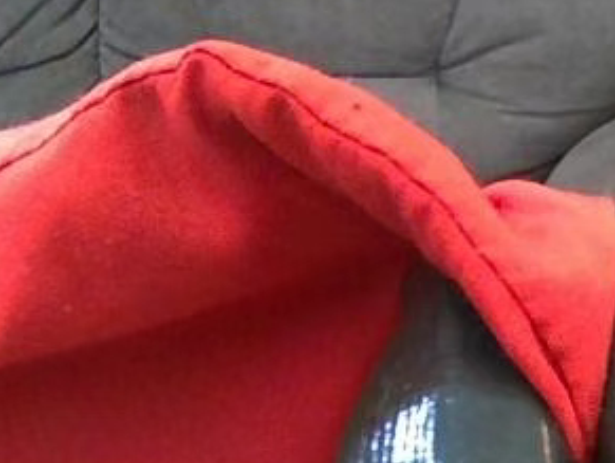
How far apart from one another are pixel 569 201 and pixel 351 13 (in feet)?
2.513

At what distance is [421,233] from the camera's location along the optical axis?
6.5 centimetres

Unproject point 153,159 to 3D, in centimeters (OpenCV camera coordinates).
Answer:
(-1.4, -0.7, 8.1)

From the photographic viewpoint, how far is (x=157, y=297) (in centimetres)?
8.9

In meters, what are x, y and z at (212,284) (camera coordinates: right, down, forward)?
(-0.009, 0.005, 0.087)

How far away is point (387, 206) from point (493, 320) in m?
0.014

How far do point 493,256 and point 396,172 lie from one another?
0.035 ft

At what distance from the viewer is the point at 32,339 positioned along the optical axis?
0.303 ft

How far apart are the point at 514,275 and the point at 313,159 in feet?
0.068

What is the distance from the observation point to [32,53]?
0.959 meters

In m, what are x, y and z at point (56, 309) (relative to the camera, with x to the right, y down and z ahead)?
(-0.025, 0.008, 0.090)

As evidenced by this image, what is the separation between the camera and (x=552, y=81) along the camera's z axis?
75.7 centimetres

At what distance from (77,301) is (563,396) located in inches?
2.05

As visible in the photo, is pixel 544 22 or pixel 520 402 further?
pixel 544 22

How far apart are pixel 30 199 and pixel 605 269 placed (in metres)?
0.055

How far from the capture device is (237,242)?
0.274ft

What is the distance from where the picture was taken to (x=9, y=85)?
97.1cm

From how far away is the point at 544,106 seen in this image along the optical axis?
2.513 feet

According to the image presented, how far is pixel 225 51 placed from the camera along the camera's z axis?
0.253ft
